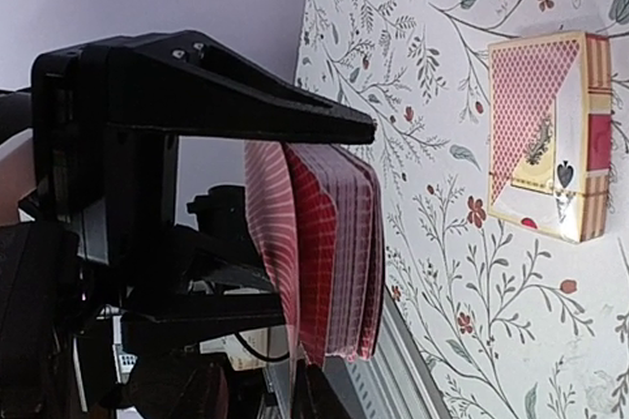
How far does the arm still need to advance before the fingertips are even with the card box at (550, 135)?
Answer:
9.3 cm.
With depth held fixed, what translation aligns the gripper with the card box at (550, 135)?
Answer:
Right by 13.3 cm; up by 2.4 cm.
